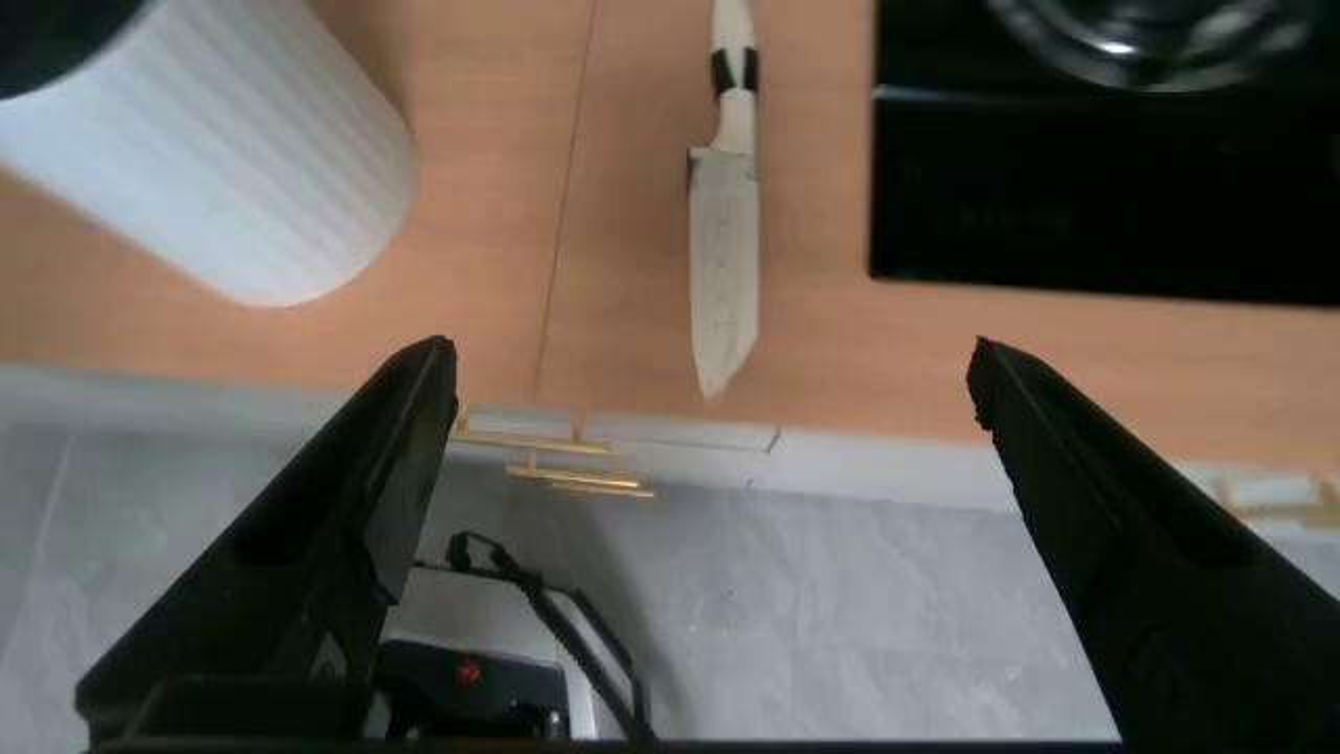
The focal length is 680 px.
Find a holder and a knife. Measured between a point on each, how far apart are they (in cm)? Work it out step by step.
Holder: pixel (231, 168), depth ≈ 32.3 cm
Knife: pixel (721, 252), depth ≈ 41.5 cm
Offset across the image ≈ 24.3 cm
Depth offset = 41.5 - 32.3 = 9.2 cm
Distance = √(offset across the image² + depth offset²) = √(24.3² + 9.2²) = 26.0 cm
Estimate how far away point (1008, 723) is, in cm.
104.3
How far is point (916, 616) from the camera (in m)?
1.078
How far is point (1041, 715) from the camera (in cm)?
104.0
